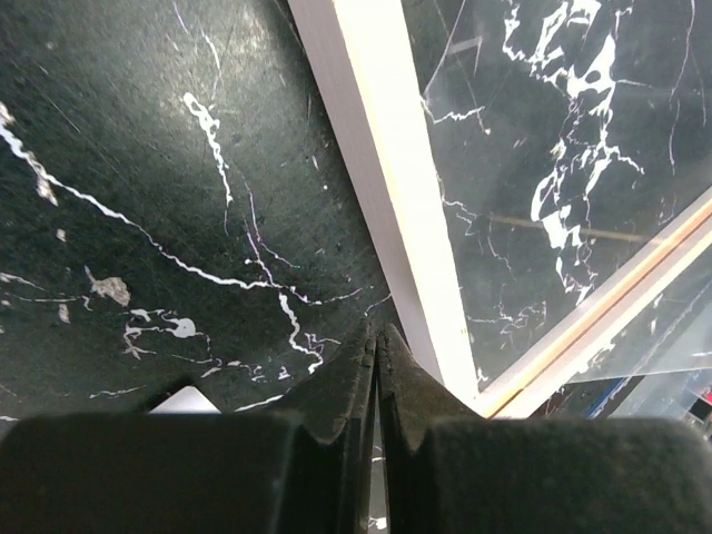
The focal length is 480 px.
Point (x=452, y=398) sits 3.3 in from the camera.
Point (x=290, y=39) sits 4.3 in from the camera.
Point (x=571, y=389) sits 13.6 in from the camera.
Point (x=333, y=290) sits 6.1 in from the camera.
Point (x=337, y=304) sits 6.3 in from the camera.
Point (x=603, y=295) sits 10.8 in from the camera.
